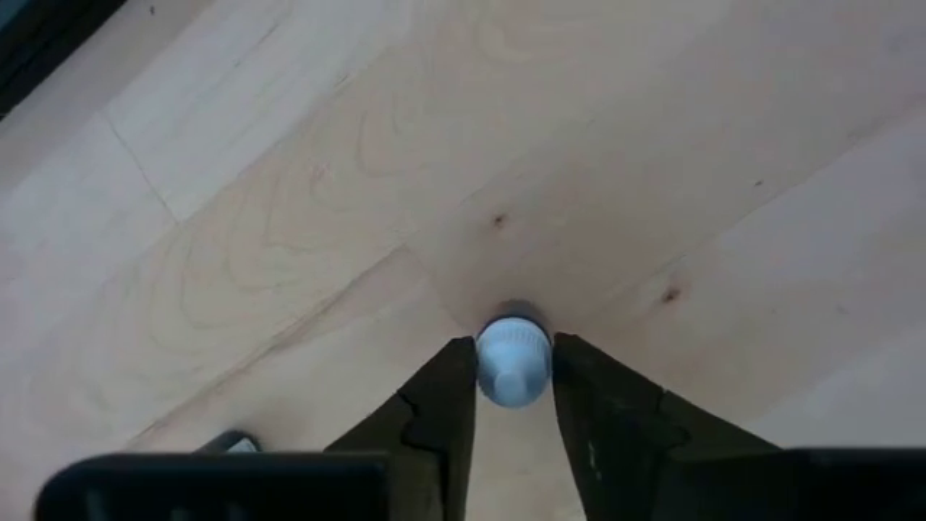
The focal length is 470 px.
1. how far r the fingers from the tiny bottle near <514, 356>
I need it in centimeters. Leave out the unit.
1.3
